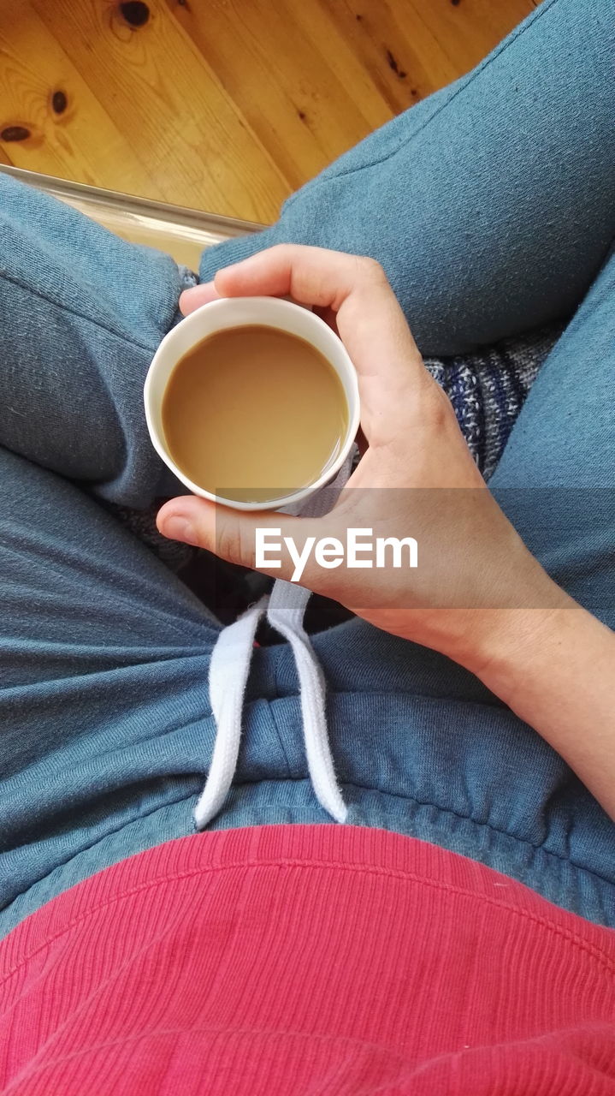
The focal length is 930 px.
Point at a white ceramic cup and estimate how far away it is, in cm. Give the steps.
Pixel: (238, 319)
Edge pixels: (155, 359), (357, 396)
Span in the image = √((357 - 155)² + (396 - 359)²) = 205 px
True span ≈ 7.5 cm
Depth = focal length · true span / span in the image = 930 · 7.5 / 205 = 34.0 cm
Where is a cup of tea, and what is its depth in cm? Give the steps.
Pixel: (253, 402)
Edge pixels: (161, 343), (345, 459)
Span in the image = √((345 - 161)² + (459 - 343)²) = 218 px
True span ≈ 8.3 cm
Depth = focal length · true span / span in the image = 930 · 8.3 / 218 = 35.4 cm
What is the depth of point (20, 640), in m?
0.352
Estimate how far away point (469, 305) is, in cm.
39.5
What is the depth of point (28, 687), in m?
0.347
